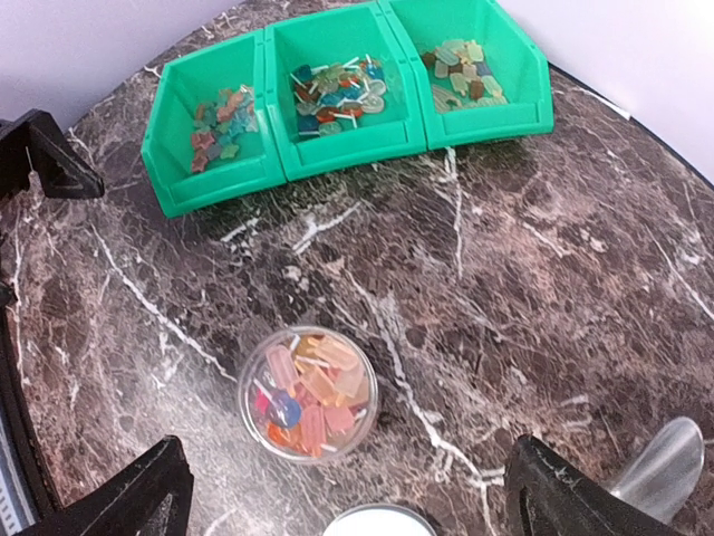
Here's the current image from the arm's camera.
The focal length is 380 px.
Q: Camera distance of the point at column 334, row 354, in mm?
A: 230
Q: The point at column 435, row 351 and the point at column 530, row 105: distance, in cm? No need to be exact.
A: 22
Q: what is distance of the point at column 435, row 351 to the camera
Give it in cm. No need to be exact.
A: 26
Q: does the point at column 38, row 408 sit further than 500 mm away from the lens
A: No.
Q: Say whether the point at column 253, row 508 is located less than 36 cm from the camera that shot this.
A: Yes.
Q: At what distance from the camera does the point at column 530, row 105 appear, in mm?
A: 286
